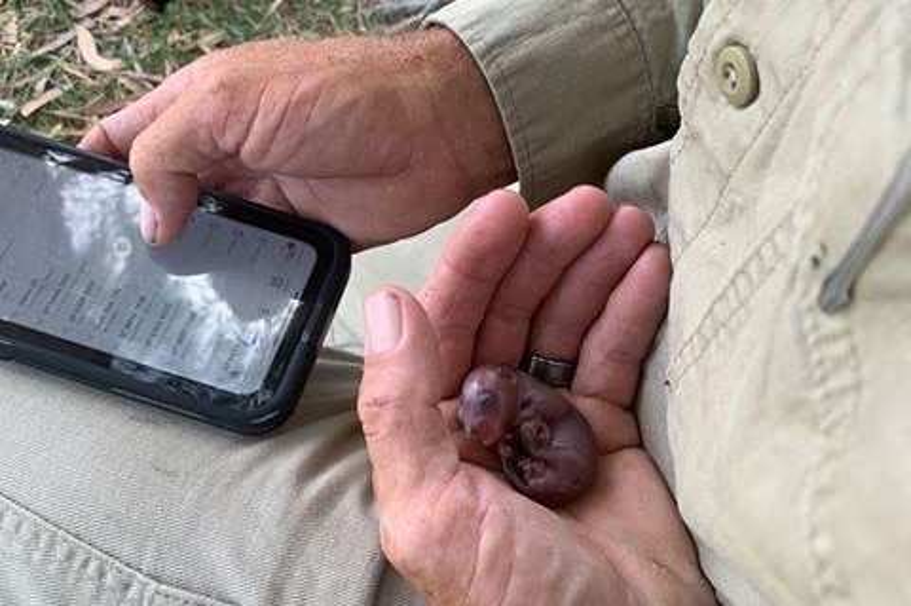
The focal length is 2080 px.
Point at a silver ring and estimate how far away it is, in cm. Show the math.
Location: (549, 371)
Endpoints: (522, 361), (572, 378)
Size in the image = √((572 − 522)² + (378 − 361)²) = 53 px
True size ≈ 1.9 cm
Distance = focal length × true size ÷ size in the image = 2080 × 1.9 ÷ 53 = 74.6 cm
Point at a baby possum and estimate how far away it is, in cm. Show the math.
Location: (530, 434)
Endpoints: (469, 373), (587, 489)
Size in the image = √((587 − 469)² + (489 − 373)²) = 165 px
True size ≈ 5.7 cm
Distance = focal length × true size ÷ size in the image = 2080 × 5.7 ÷ 165 = 71.9 cm
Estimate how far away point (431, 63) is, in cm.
81.6
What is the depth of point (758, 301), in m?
0.63
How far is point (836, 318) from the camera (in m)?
0.58
